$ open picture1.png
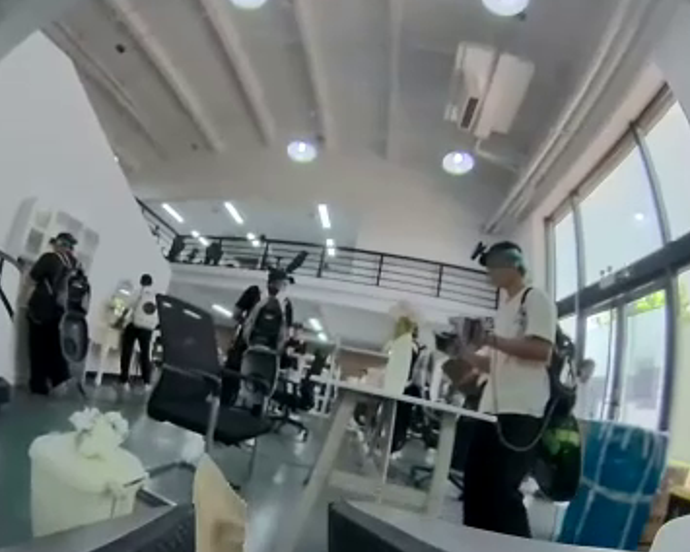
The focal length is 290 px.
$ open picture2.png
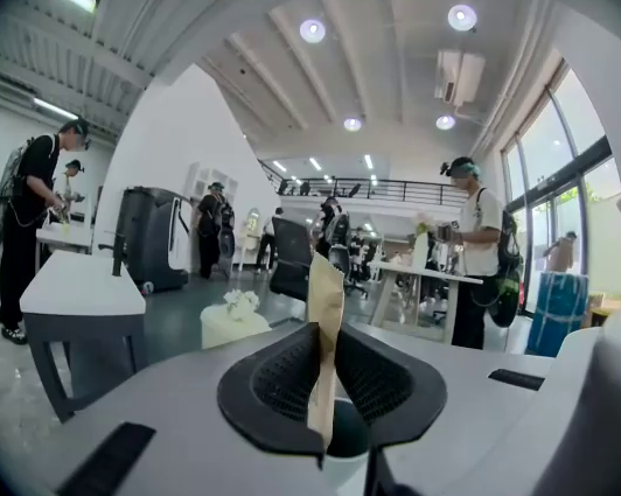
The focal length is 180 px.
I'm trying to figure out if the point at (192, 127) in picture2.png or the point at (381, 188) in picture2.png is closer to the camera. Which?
the point at (192, 127) in picture2.png
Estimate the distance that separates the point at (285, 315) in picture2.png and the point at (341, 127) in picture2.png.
7.01 m
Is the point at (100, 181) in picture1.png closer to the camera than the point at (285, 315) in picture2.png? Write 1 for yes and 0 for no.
0
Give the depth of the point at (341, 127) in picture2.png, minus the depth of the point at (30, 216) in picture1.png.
4.12 m
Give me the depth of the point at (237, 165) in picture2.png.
3.58 m
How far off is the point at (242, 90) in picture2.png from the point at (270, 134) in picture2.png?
2.55 m
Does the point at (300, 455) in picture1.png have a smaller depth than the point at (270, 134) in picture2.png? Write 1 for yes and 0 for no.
1
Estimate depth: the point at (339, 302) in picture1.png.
6.44 m
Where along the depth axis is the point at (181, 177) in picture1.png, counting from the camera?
6.77 m
